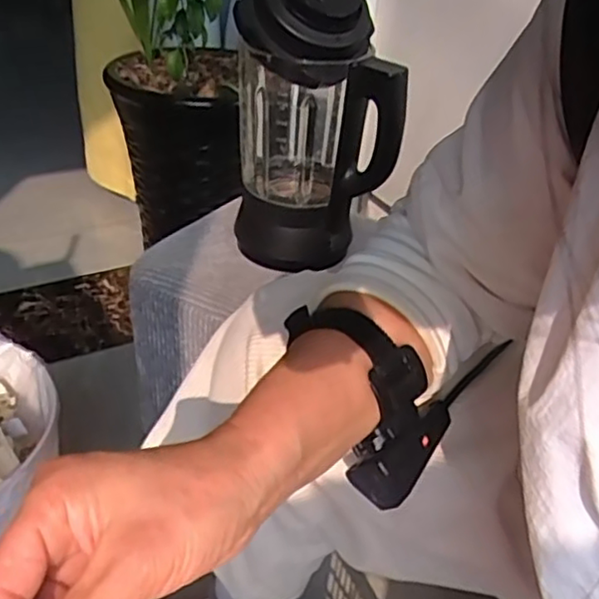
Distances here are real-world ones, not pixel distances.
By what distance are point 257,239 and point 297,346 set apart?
45.6cm

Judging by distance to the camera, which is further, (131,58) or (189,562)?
(131,58)

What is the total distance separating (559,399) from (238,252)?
621mm

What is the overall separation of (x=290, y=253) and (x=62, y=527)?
55.7 centimetres

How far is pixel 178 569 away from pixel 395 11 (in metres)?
0.845

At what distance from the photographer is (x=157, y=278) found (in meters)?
0.748

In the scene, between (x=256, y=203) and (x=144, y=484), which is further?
(x=256, y=203)

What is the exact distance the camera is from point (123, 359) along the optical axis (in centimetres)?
107.2

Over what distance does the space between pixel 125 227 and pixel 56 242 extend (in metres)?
0.141

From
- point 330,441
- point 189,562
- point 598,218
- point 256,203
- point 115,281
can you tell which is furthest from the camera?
point 115,281

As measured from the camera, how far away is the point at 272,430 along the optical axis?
29.1 cm

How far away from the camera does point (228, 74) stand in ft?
3.475

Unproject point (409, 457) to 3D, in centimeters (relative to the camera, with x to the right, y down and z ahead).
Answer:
(6.2, 9.0, 37.5)

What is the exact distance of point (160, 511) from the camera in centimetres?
25.1

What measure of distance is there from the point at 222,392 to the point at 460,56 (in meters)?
0.676

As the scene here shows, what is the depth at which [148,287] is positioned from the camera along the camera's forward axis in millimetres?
747

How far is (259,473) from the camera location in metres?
0.279

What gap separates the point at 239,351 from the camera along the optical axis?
0.437 metres

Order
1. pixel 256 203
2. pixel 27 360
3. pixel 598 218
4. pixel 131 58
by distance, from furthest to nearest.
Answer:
pixel 131 58 → pixel 256 203 → pixel 27 360 → pixel 598 218

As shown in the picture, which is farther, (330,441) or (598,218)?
(330,441)

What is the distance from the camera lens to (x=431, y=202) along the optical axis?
0.375m

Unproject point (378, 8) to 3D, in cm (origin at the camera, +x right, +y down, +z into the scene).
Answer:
(10.9, -40.2, 91.3)

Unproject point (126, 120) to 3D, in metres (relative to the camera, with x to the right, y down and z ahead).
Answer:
(-0.258, -0.266, 0.985)
